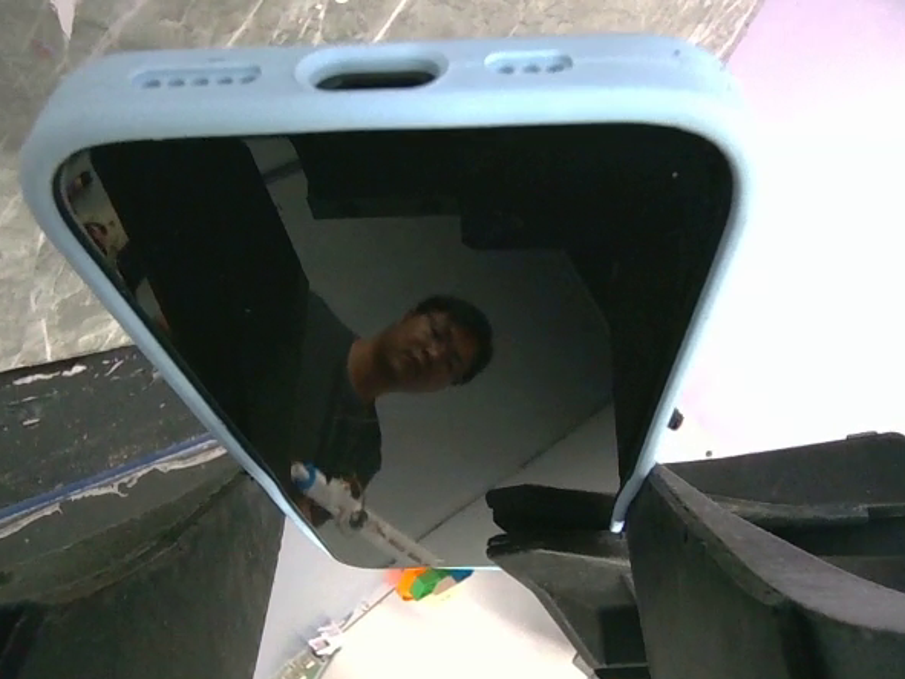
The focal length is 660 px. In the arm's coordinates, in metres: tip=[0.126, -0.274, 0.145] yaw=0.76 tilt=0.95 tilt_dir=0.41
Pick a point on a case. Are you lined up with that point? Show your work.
Case: pixel (201, 92)
Where the gripper would land if lowered straight down: (458, 449)
Gap right in the picture ≈ -0.009 m
Gap up in the picture ≈ 0.100 m
Picture right, in the arm's axes = (cos(yaw), sin(yaw)) = (cos(0.76), sin(0.76)) = (0.725, 0.689)
Picture up, in the arm's axes = (-sin(yaw), cos(yaw)) = (-0.689, 0.725)
Move = gap right × picture right + gap up × picture up = -0.009 × (0.725, 0.689) + 0.100 × (-0.689, 0.725) = (-0.075, 0.066) m
Goal = tip + move = (0.126, -0.274) + (-0.075, 0.066) = (0.051, -0.208) m
Distance to move = √((-0.075)² + 0.066²) = 0.100 m
Lined up (within 0.02 m)? 0.100 ≥ 0.02, so no
